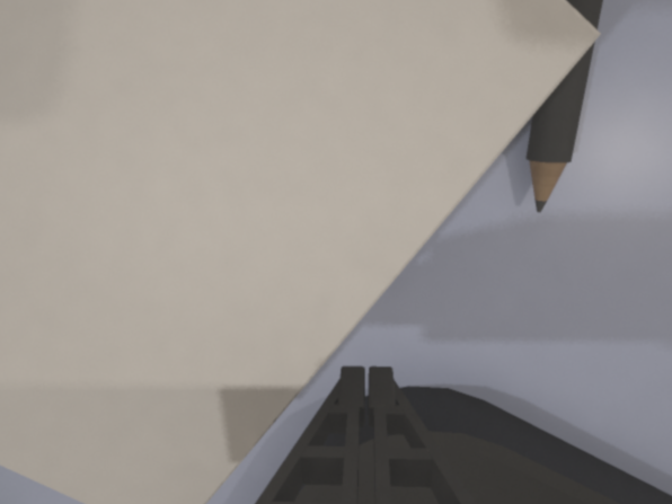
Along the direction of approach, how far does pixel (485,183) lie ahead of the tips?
It's 34 millimeters.
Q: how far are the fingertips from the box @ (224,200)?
Estimated at 75 millimeters.
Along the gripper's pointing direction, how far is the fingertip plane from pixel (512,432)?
About 20 millimeters along the axis.
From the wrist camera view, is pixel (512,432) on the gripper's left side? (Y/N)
N.
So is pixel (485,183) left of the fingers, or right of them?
Right!
